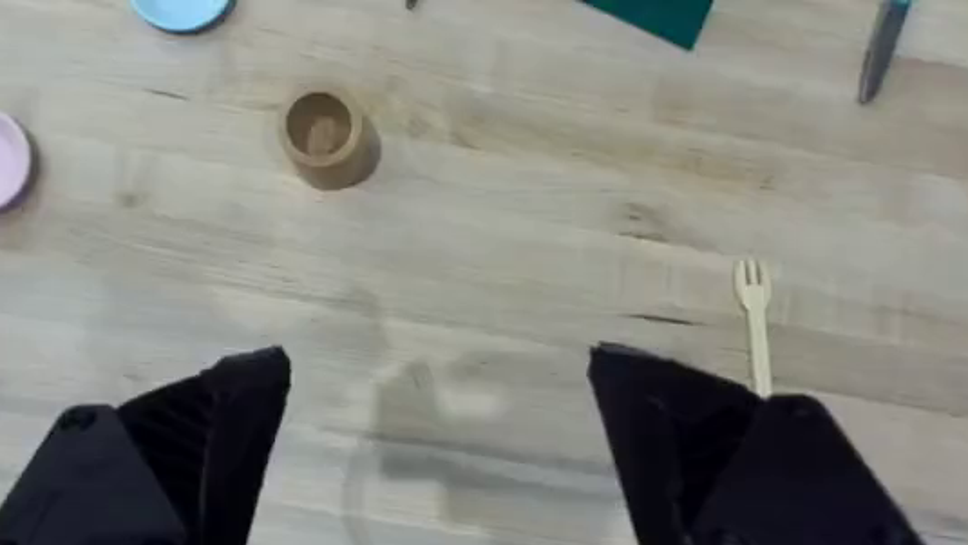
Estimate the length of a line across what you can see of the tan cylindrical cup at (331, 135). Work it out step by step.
True size ≈ 5.6 cm
Endpoints: (293, 161), (364, 114)
Size in pixels = √((364 - 293)² + (161 - 114)²) = 85 px
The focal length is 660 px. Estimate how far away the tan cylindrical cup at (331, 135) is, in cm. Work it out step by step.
Distance from the camera = focal length · true size / size in pixels = 660 · 5.6 / 85 = 43.5 cm
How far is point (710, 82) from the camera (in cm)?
51.2
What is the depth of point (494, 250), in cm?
49.3
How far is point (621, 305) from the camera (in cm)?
49.4
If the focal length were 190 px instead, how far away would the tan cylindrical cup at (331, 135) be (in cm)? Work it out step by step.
Distance from the camera = focal length · true size / size in pixels = 190 · 5.6 / 85 = 12.5 cm
